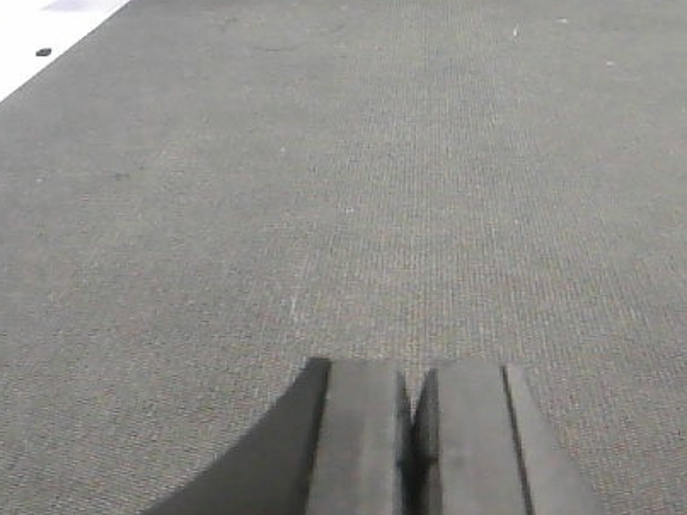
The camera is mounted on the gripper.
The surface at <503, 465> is 137 millimeters above the tabletop.
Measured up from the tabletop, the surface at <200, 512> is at 141 millimeters.
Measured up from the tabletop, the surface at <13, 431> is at 0 millimeters.
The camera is 203 millimeters above the tabletop.
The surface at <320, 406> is 134 millimeters above the tabletop.
